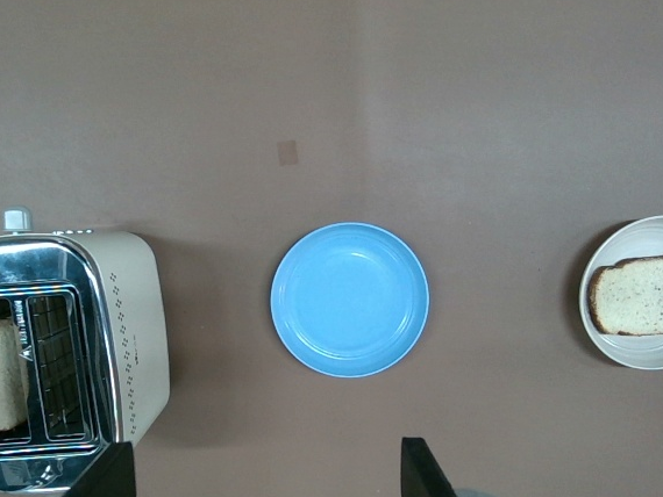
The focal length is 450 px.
- the blue plate near <350, 293> forward separation from the jaw tips along the approach axis (cm): 42.1
- the toaster near <79, 292> depth estimate (cm): 40.6
- horizontal and vertical end effector correction for the toaster near <79, 292> (cm; count left and up as positive): +18.9, +3.0
- pre-approach fingertip alignment for the blue plate near <350, 293> (cm; count left and up as positive): -7.6, +0.9
